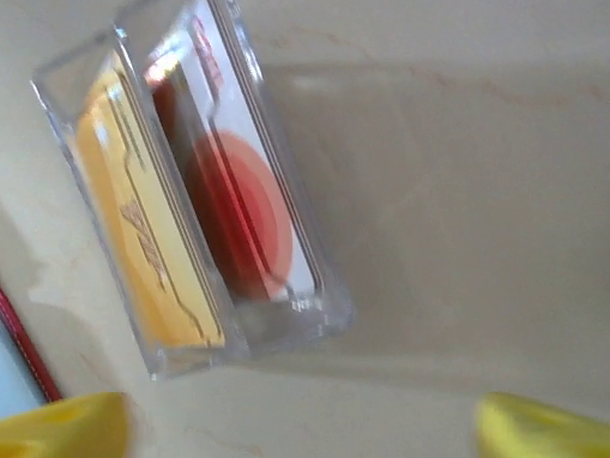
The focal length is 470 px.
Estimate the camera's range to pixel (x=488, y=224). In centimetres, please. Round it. 18 centimetres from the camera.
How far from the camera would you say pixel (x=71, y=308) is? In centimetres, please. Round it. Roughly 19 centimetres.
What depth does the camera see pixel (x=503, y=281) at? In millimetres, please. Estimated at 183 millimetres.
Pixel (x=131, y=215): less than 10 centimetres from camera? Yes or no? No
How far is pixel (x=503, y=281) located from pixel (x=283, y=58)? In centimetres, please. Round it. Just about 12 centimetres.
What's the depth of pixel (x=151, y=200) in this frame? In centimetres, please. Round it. Its depth is about 15 centimetres.
